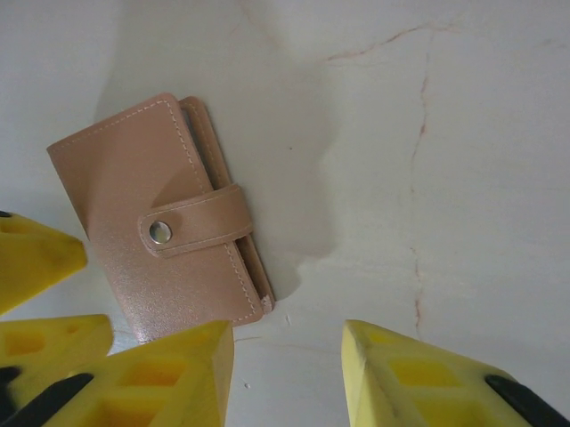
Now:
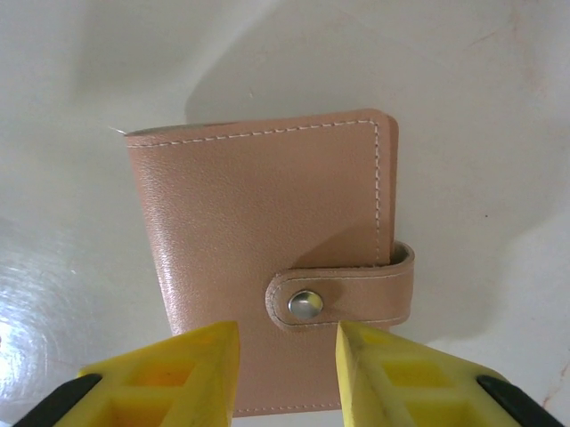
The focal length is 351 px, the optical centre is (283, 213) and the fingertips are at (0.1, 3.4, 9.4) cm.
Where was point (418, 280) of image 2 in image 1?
[259, 211]
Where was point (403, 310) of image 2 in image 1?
[235, 227]
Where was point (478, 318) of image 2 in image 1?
[325, 236]
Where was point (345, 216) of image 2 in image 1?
[170, 166]
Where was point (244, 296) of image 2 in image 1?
[131, 239]
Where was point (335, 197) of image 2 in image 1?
[161, 155]
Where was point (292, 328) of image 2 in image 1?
[161, 254]
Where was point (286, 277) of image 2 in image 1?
[142, 216]
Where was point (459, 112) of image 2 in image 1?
[240, 80]
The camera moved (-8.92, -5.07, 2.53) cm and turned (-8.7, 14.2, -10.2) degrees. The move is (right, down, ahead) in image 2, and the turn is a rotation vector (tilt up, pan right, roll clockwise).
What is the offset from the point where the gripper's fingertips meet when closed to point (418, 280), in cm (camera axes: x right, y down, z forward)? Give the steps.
Same point in image 1: (259, 211)
Lens distortion: small
Corrected for the turn = (259, 211) rotated by (8.7, -14.2, 10.2) degrees = (173, 143)
Shift in x = 173 - 418 = -245 px
Pixels from centre = 173 - 283 = -110 px
Depth = (focal length * move right - pixels from centre * move ahead) / shift = (351 * (-8.92) - (-110) * 2.53) / (-245) = (-3130.92 - (-278.3)) / (-245) = -2852.62 / (-245) = 11.6 cm
Right of the camera = (x - centre x) * depth / focal length = (418 - 283) * 11.6 / 351 = 4.5 cm
Down from the camera = (y - centre y) * depth / focal length = (280 - 213) * 11.6 / 351 = 2.2 cm
Offset = (right, down, depth) - fingertips = (4.5, 2.2, 11.6) - (0.1, 3.4, 9.4) = (4.4, -1.2, 2.2) cm
Between the fingers? no
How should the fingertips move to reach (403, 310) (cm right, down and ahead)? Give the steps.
Same point in image 1: (235, 227)
Lens distortion: small
Corrected for the turn = (235, 227) rotated by (8.7, -14.2, 10.2) degrees = (144, 155)
Shift in x = 144 - 403 = -259 px
Pixels from centre = 144 - 283 = -139 px
Depth = (focal length * move right - pixels from centre * move ahead) / shift = (351 * (-8.92) - (-139) * 2.53) / (-259) = (-3130.92 - (-351.67)) / (-259) = -2779.25 / (-259) = 10.7 cm
Right of the camera = (x - centre x) * depth / focal length = (403 - 283) * 10.7 / 351 = 3.7 cm
Down from the camera = (y - centre y) * depth / focal length = (310 - 213) * 10.7 / 351 = 3.0 cm
Offset = (right, down, depth) - fingertips = (3.7, 3.0, 10.7) - (0.1, 3.4, 9.4) = (3.6, -0.4, 1.3) cm
Between the fingers? maybe
